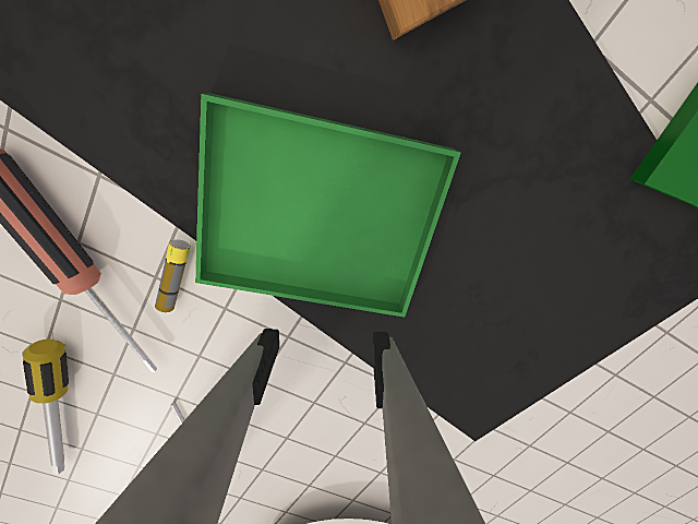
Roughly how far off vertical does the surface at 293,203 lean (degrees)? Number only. 90
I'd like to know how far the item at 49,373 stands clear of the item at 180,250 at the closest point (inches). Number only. 2.7
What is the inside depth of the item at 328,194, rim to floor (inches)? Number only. 0.4
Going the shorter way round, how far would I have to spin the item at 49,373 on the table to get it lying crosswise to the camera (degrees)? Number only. 75
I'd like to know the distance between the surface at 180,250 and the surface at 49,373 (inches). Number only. 4.7
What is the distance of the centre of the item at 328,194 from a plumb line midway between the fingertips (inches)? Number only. 1.4
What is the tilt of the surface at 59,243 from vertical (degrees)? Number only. 22
